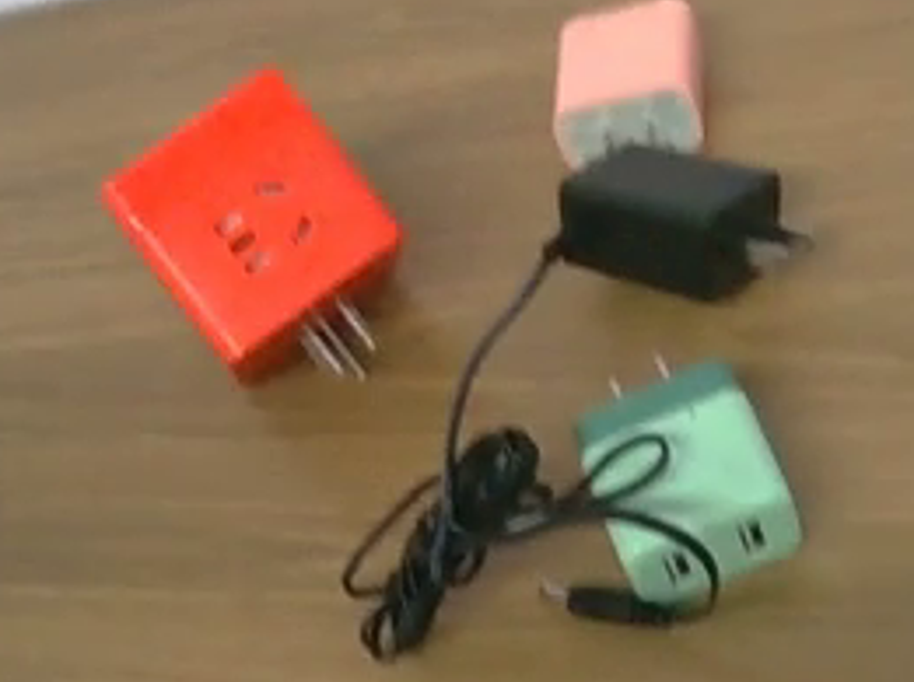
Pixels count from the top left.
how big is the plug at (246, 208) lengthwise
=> 9 cm
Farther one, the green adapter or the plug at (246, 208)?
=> the plug
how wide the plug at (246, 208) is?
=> 6 cm
